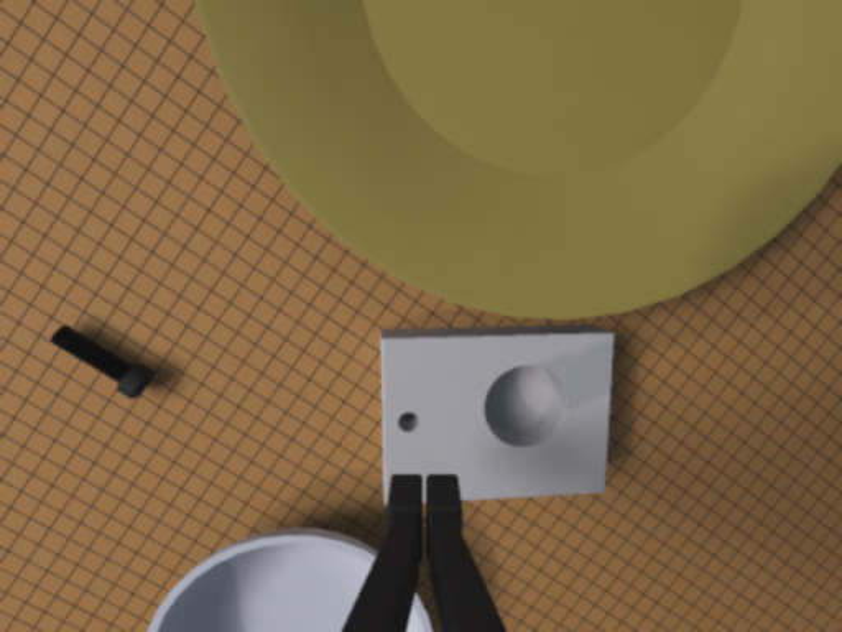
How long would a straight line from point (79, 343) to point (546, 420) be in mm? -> 176 millimeters.
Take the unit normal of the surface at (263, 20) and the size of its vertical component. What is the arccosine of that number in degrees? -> 18 degrees.
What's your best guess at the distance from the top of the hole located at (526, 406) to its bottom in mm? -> 16 millimeters.
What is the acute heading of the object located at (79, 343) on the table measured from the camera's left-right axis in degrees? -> 37 degrees.
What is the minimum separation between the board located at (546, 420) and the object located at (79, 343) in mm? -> 84 millimeters.
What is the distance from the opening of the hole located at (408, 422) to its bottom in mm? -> 11 millimeters.
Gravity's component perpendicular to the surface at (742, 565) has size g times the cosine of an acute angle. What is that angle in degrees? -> 0 degrees.
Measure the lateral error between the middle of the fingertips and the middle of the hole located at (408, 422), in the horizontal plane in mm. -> 6 millimeters.
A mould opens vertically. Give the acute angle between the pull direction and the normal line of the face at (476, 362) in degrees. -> 0 degrees.
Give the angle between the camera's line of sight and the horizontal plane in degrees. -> 79 degrees.
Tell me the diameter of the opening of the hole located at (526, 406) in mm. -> 32 millimeters.
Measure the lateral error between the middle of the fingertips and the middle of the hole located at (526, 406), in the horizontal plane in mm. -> 44 millimeters.
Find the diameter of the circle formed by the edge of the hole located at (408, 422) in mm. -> 8 millimeters.
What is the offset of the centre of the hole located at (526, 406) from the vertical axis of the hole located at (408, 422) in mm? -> 44 millimeters.
